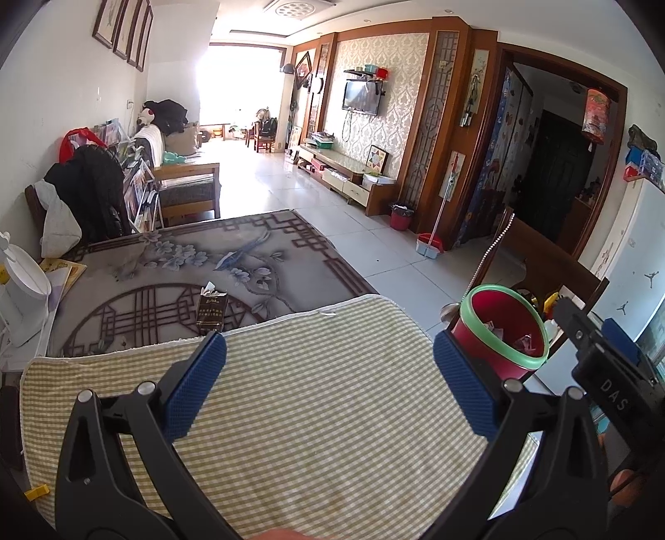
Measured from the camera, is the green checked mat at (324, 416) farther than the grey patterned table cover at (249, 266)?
No.
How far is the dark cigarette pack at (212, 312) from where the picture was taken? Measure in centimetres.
It's 37.5 cm away.
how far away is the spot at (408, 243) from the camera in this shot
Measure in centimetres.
I'd say 238.2 cm.
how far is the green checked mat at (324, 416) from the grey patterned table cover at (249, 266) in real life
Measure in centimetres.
I get 34.6 cm.
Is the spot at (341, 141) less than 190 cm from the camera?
No.
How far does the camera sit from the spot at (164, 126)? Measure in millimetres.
Somewhere near 2254 mm.
